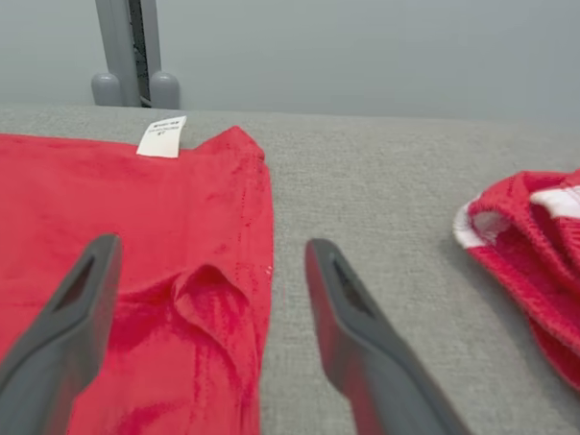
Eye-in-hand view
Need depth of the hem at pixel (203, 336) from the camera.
About 6.8 inches.
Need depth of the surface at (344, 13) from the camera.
About 22.3 inches.
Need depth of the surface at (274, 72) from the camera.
About 24.0 inches.
